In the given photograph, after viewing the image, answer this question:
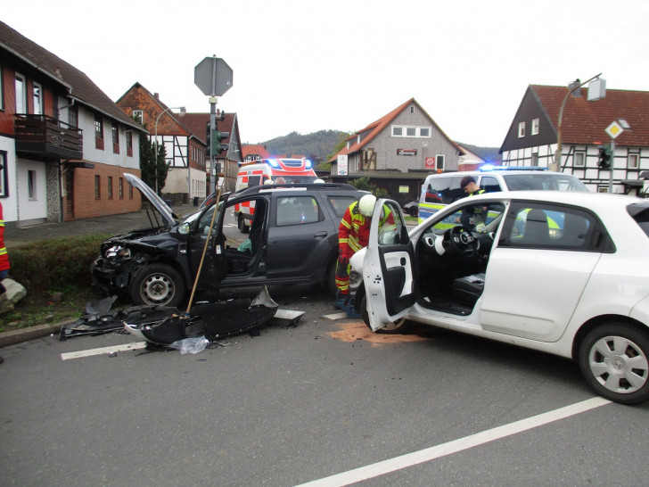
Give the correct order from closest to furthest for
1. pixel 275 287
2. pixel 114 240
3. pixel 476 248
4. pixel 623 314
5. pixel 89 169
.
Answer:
1. pixel 623 314
2. pixel 476 248
3. pixel 114 240
4. pixel 275 287
5. pixel 89 169

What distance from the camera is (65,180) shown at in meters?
24.3

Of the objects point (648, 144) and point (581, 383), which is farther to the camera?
point (648, 144)

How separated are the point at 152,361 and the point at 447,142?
5226 centimetres

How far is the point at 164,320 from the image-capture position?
5289 millimetres

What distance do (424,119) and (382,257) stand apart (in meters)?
51.4

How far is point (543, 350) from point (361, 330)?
2.21 meters

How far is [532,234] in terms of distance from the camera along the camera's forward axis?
13.9 feet

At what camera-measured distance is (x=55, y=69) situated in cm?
2459

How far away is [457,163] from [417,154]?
203 inches

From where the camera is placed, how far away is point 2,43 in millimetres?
16359

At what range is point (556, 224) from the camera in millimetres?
4094

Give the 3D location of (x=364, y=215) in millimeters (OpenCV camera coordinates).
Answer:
(514, -364, 6234)

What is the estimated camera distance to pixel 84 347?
5328 millimetres

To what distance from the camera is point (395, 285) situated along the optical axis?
4.75 metres

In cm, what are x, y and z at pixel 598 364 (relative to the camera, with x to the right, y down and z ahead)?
(215, 95, 377)

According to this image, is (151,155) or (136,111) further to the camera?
(136,111)

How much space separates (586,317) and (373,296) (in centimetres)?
181

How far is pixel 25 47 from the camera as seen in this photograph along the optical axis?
21.8m

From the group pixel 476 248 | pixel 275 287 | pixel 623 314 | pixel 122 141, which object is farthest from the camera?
pixel 122 141

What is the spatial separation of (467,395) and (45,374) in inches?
152

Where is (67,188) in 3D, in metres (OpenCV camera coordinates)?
(-13.10, -2.79, 24.50)
